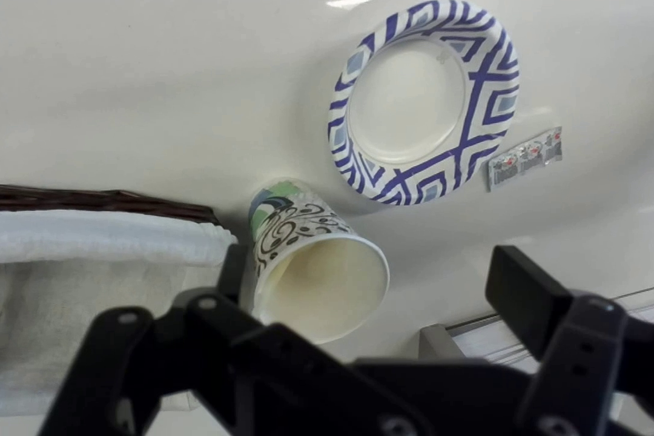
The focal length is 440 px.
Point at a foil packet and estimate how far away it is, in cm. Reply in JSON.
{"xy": [525, 158], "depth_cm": 40.2}
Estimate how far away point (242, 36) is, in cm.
30.0
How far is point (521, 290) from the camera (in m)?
0.138
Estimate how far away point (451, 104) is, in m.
0.358
